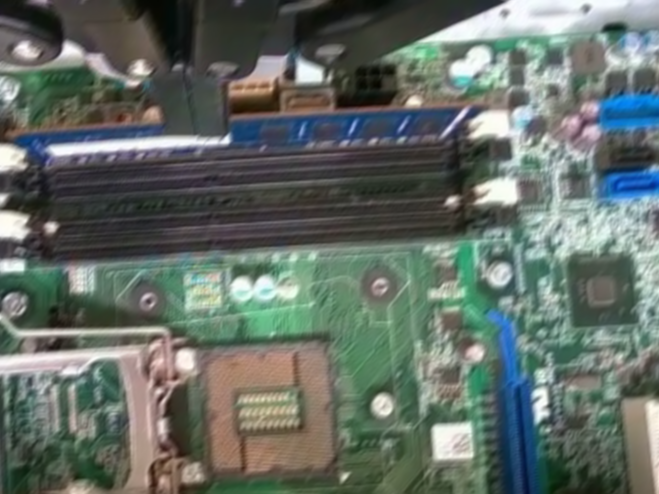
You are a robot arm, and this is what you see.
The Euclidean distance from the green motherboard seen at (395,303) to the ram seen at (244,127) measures 3 inches.
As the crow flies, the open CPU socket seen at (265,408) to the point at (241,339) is 1 inch.
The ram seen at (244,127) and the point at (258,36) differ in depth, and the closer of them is the point at (258,36).
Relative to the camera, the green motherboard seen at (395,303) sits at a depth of 9 inches.
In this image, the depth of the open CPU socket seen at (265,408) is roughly 8 inches.
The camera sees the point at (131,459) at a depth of 8 inches.
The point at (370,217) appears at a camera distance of 9 inches.
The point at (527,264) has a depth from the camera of 9 inches.
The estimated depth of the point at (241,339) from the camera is 8 inches.
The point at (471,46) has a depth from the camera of 9 inches.
